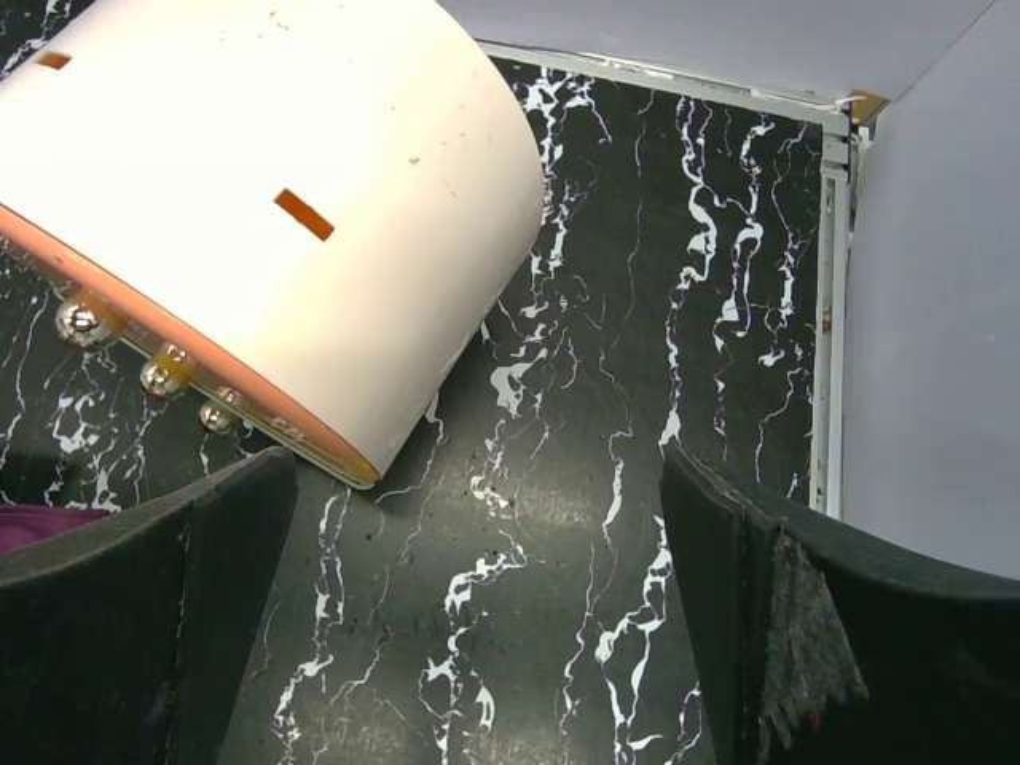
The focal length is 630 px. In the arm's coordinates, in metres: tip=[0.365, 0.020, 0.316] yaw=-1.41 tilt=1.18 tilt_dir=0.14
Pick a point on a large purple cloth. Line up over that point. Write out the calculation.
Large purple cloth: pixel (26, 525)
Spot straight below the gripper: (465, 538)
Error right in the image ≈ -0.241 m
Error up in the image ≈ 0.003 m
Image right, in the arm's axes = (cos(yaw), sin(yaw)) = (cos(-1.41), sin(-1.41)) = (0.160, -0.987)
Image up, in the arm's axes = (-sin(yaw), cos(yaw)) = (0.987, 0.160)
Move = error right · image right + error up · image up = -0.241 · (0.160, -0.987) + 0.003 · (0.987, 0.160) = (-0.036, 0.238) m
Goal = tip + move = (0.365, 0.020) + (-0.036, 0.238) = (0.329, 0.258) m
Length of the move = √((-0.036)² + 0.238²) = 0.241 m
Lined up to begin with (within 0.02 m)? 0.241 ≥ 0.02, so no
